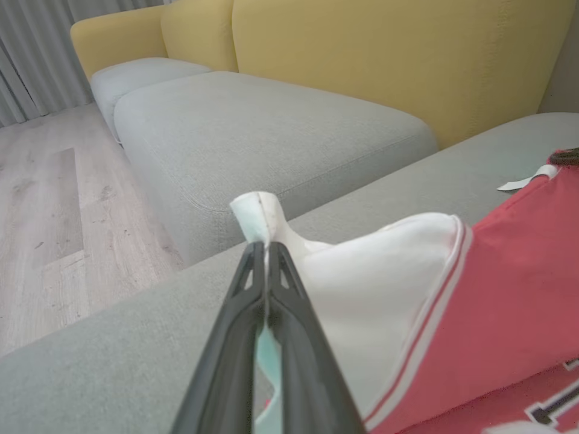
depth check: point (576, 84) vs point (35, 207), which is farther
(A) point (576, 84)
(B) point (35, 207)
Answer:
B
Checking: how far is point (93, 386) from my camera right now?
(A) 19.6 cm
(B) 11.9 cm
(C) 52.7 cm
(D) 32.1 cm
Answer:
A
Estimate depth: point (60, 65).
(A) 416.9 cm
(B) 247.3 cm
Answer:
B
Please give distance of point (35, 207) from point (69, 78).
(A) 207.8 cm
(B) 322.3 cm
Answer:
A
Say the depth of point (252, 310).
(A) 3.4 cm
(B) 11.1 cm
(C) 7.5 cm
(D) 5.0 cm
Answer:
C
